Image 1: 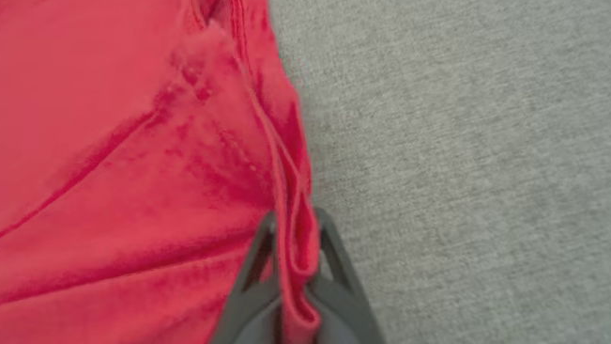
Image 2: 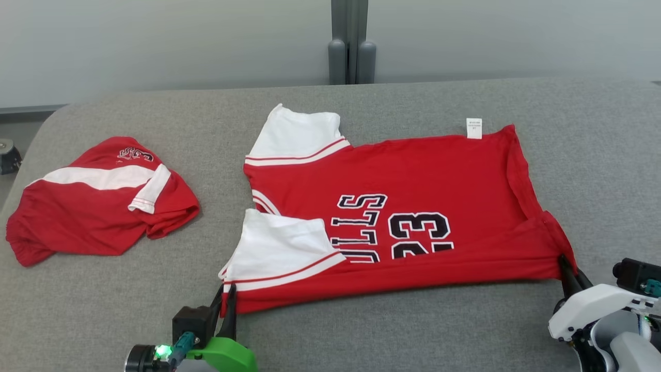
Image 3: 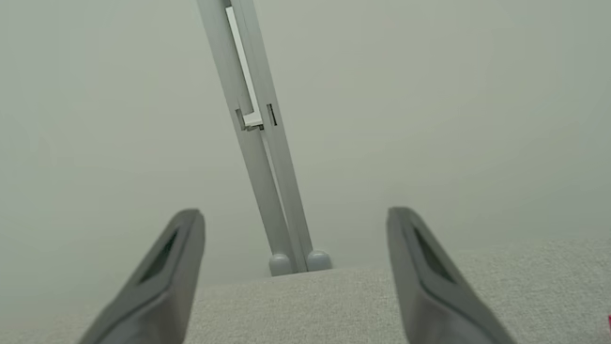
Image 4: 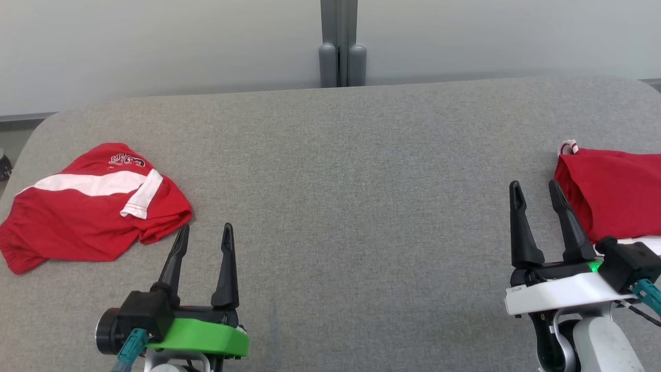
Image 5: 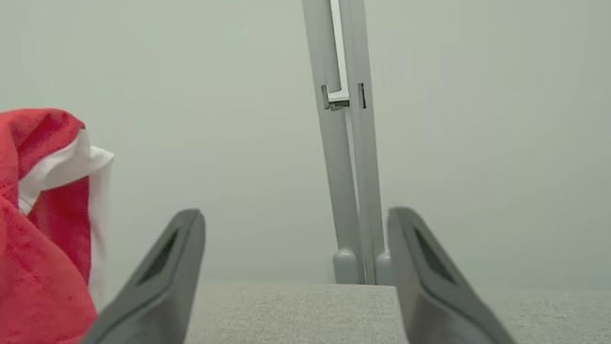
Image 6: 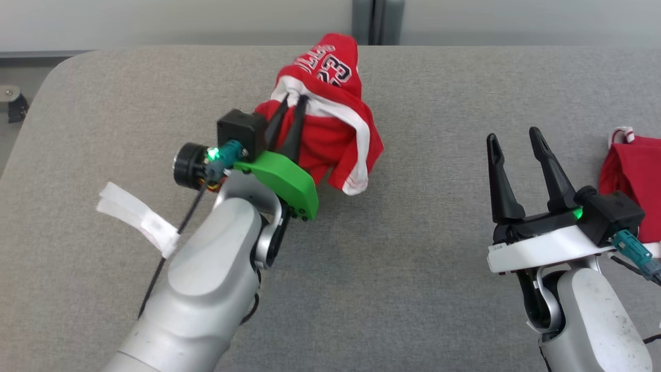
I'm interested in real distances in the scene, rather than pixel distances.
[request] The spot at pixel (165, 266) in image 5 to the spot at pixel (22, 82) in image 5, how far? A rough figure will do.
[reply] Approx. 871 mm
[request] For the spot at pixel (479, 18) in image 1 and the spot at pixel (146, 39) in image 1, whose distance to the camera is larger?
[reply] The spot at pixel (146, 39) in image 1
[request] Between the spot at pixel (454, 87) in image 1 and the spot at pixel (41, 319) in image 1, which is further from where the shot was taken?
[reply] The spot at pixel (454, 87) in image 1
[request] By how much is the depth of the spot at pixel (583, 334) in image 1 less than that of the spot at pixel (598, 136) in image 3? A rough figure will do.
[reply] 592 mm
